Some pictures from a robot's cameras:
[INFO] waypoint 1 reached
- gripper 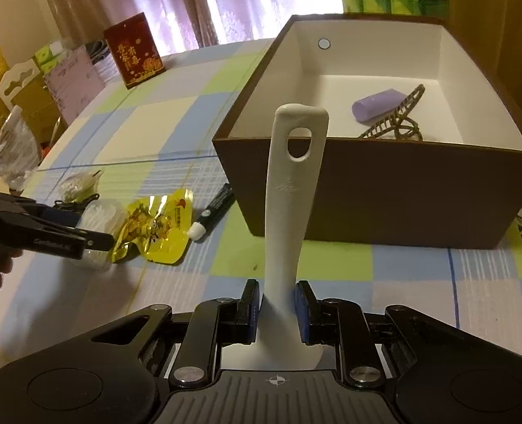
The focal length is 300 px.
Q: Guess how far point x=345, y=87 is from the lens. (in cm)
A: 43.8 centimeters.
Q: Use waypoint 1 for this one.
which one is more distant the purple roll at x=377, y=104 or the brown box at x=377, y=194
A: The purple roll.
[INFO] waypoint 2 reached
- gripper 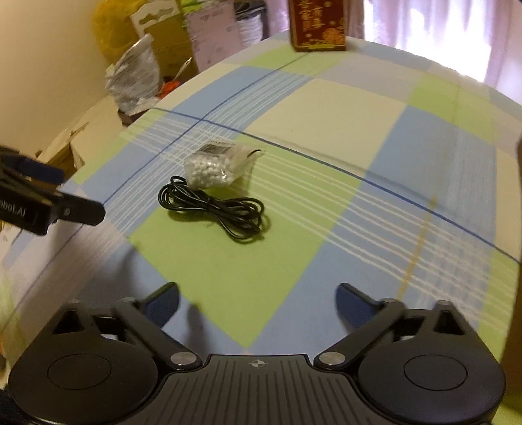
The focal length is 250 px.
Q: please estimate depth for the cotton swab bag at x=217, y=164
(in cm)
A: 19.3 centimeters.
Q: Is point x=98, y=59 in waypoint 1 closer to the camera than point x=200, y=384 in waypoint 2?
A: No.
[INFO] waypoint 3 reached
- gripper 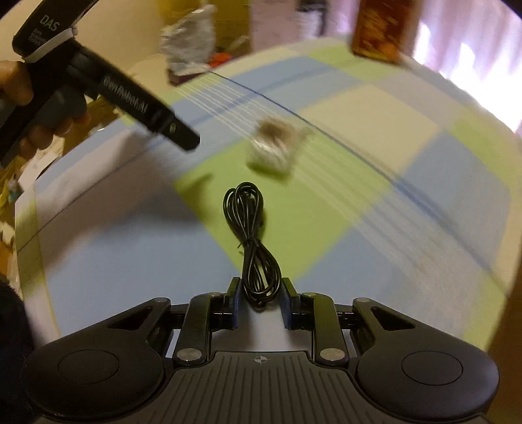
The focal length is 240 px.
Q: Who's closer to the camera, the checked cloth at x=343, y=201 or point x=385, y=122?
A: The checked cloth at x=343, y=201.
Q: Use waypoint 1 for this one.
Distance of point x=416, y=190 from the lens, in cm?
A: 19.4 centimeters.
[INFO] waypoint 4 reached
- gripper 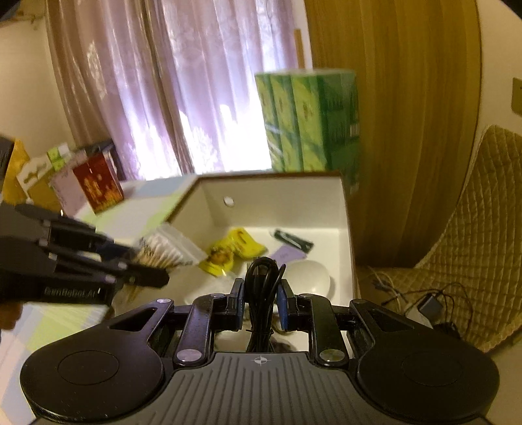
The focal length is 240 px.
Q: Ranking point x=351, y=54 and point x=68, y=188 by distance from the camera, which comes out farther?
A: Point x=68, y=188.
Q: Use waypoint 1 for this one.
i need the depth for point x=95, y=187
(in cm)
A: 41.0 centimeters.
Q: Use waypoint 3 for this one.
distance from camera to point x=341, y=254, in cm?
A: 17.5 centimeters.
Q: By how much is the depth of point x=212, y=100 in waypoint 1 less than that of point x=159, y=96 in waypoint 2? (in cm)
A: 43.2 centimeters.
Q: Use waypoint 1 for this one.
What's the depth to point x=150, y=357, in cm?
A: 6.6 centimeters.
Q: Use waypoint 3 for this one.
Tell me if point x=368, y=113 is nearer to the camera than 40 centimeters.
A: Yes.
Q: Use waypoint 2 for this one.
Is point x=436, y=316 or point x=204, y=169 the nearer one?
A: Point x=436, y=316.
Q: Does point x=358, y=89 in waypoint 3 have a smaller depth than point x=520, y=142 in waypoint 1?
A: No.
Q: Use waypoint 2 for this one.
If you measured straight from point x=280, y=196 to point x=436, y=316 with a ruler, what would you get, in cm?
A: 16.2 centimeters.
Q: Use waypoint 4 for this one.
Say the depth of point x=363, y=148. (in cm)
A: 58.5 centimeters.
